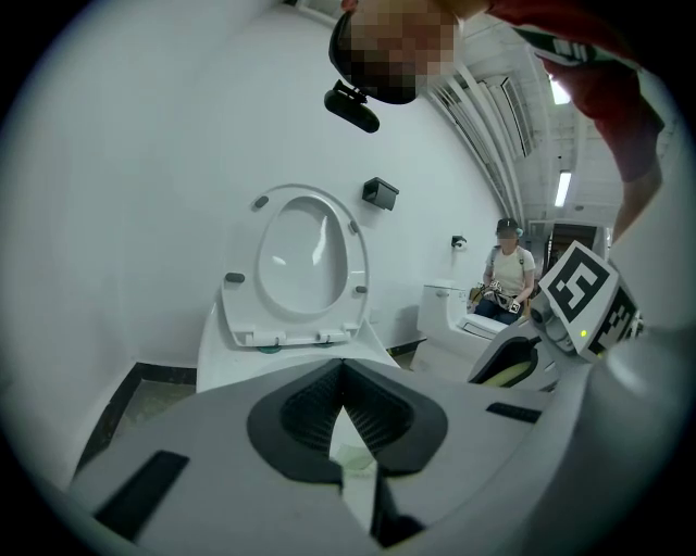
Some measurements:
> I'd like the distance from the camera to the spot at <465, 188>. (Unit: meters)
Roughly 1.551 meters.
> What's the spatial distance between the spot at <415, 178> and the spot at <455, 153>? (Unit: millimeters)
Roughly 1009 millimeters in a straight line.
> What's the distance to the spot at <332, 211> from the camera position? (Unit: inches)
Depth: 17.1 inches.
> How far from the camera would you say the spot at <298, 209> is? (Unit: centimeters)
40.3 centimeters.
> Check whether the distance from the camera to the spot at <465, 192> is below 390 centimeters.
yes
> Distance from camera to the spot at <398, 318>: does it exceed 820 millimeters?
yes
